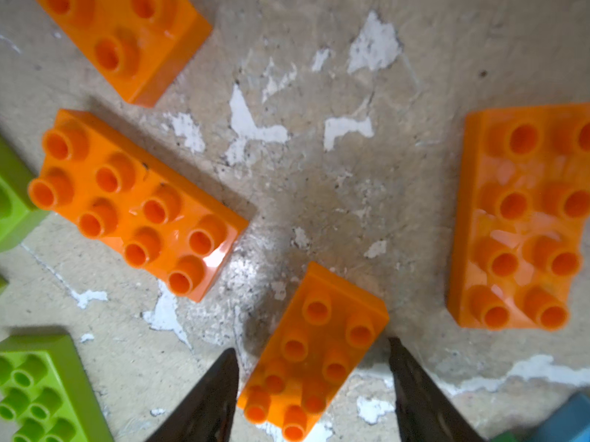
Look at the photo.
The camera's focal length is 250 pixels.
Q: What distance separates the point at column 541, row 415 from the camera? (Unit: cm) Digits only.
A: 9.3
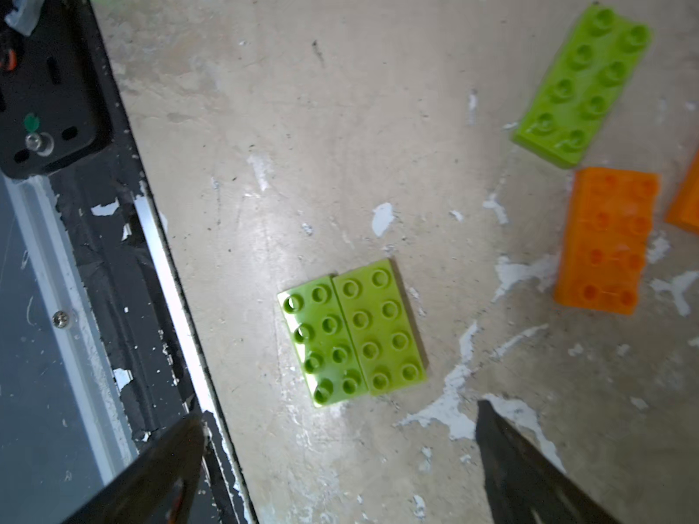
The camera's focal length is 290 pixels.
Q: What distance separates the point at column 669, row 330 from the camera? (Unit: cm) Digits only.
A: 15.6
